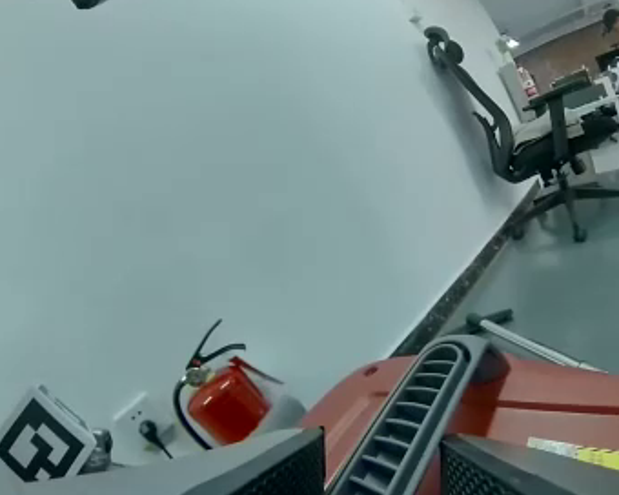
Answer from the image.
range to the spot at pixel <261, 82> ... 75.4 centimetres
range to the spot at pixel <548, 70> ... 346.5 centimetres
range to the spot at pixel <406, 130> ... 100.7 centimetres
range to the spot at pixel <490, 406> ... 10.7 centimetres
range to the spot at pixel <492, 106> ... 98.7 centimetres
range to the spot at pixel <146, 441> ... 45.5 centimetres
